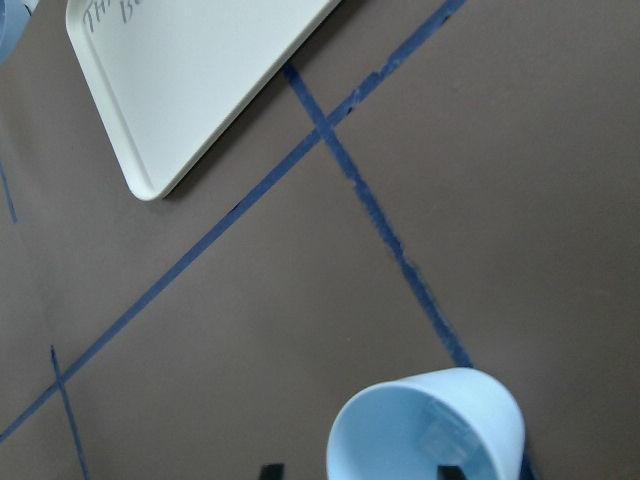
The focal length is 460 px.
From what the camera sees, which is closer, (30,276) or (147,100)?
(147,100)

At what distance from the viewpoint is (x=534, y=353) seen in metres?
0.23

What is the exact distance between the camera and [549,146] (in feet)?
0.77

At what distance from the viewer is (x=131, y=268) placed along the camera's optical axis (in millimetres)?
422

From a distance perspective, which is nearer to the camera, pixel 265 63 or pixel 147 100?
pixel 265 63

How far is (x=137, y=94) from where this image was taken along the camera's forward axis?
0.42m

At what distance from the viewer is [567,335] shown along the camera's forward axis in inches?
8.91

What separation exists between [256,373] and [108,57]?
0.34 meters

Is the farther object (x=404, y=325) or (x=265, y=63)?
(x=265, y=63)

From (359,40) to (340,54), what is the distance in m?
0.01

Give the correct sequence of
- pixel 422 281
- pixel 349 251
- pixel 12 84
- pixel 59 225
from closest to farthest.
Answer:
pixel 422 281
pixel 349 251
pixel 59 225
pixel 12 84

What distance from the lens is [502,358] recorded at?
24.3 centimetres

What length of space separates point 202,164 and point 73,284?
0.22 metres

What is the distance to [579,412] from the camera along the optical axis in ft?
0.73

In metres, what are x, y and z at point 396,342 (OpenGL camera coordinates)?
(0.045, -0.062, -0.276)

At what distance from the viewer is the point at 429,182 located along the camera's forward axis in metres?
0.27

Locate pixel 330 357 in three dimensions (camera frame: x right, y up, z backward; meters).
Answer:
(0.006, -0.077, -0.301)

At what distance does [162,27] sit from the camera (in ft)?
1.33

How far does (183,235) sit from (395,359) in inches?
8.09

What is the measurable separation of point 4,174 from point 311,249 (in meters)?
0.47

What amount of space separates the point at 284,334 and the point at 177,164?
172mm

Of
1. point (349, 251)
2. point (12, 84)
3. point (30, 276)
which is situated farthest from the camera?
point (12, 84)

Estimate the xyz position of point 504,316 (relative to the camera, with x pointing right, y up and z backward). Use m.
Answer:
(0.096, -0.041, -0.243)
